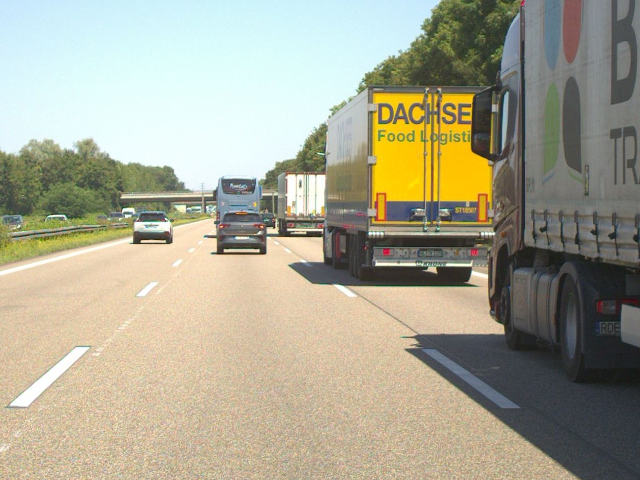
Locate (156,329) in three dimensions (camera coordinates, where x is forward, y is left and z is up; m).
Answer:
(22.52, 2.05, -1.12)

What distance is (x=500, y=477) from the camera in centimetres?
1028

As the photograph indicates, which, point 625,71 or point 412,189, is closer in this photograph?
point 625,71

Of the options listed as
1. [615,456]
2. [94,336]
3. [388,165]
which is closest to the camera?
[615,456]

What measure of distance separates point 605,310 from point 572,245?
1.54 meters

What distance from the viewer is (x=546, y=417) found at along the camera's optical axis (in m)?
13.3

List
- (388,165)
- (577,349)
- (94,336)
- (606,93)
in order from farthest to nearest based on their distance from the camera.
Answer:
(388,165) > (94,336) > (577,349) > (606,93)

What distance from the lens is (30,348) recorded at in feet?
62.7

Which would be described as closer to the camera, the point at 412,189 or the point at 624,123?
the point at 624,123

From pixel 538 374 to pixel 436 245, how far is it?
76.1 feet

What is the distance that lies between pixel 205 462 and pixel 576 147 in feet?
20.7

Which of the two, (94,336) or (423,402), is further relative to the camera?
(94,336)

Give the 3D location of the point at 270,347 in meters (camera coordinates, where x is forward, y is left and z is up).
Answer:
(19.67, 0.54, -1.17)

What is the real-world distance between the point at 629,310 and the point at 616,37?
2.17 metres

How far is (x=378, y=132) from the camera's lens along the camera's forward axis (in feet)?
122

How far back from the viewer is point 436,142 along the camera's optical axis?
114 ft

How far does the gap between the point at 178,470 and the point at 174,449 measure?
3.03 ft

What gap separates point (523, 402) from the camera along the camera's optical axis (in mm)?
14303

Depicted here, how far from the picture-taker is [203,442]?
11782 mm

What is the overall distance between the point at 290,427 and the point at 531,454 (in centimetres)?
195

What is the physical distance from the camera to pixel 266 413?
529 inches

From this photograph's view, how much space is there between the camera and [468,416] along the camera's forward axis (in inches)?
526

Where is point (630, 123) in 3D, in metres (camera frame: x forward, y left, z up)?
(13.78, -2.37, 0.88)
